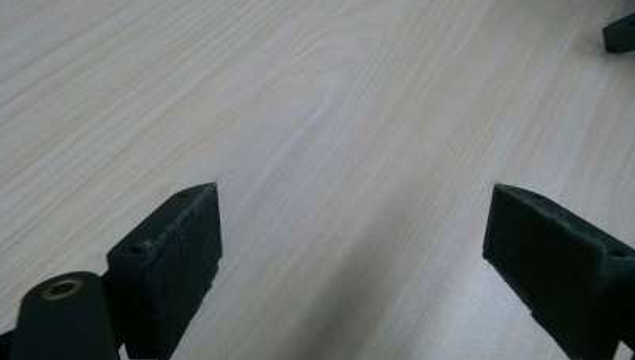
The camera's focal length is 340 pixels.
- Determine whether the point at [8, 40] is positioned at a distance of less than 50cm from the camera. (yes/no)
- Yes
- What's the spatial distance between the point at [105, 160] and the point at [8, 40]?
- 10.3cm
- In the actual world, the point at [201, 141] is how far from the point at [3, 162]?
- 9.0cm
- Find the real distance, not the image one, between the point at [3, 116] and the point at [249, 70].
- 12.2cm
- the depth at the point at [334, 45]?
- 19.8cm
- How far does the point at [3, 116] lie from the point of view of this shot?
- 16.9cm
